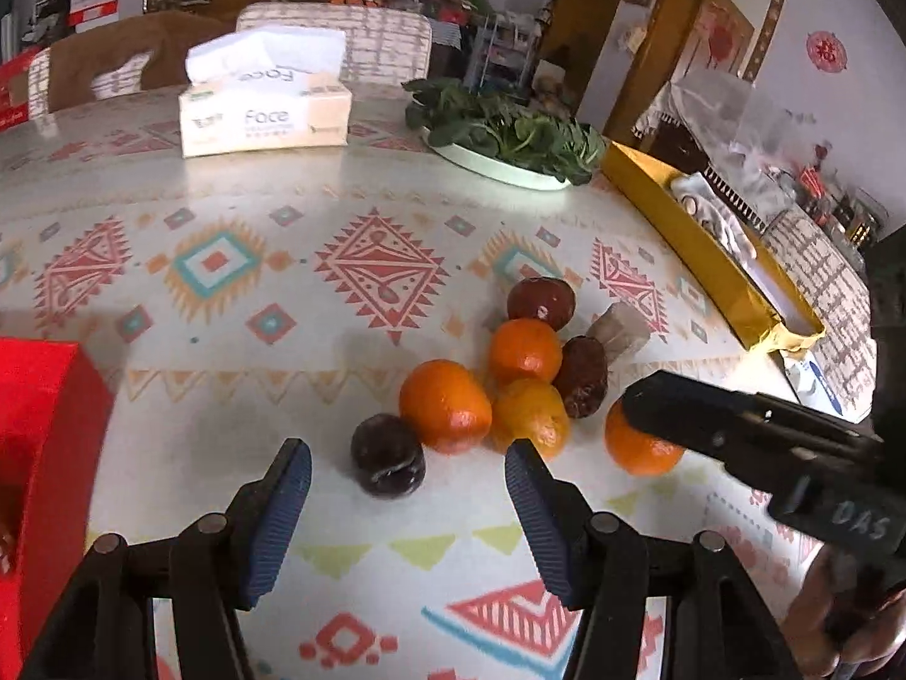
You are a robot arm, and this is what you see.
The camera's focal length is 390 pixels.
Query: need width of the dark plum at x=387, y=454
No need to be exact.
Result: Looks like 1 inch.
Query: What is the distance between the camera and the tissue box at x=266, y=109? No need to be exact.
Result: It's 10 inches away.
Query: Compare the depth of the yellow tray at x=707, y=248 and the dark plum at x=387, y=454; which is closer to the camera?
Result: I'd say the dark plum.
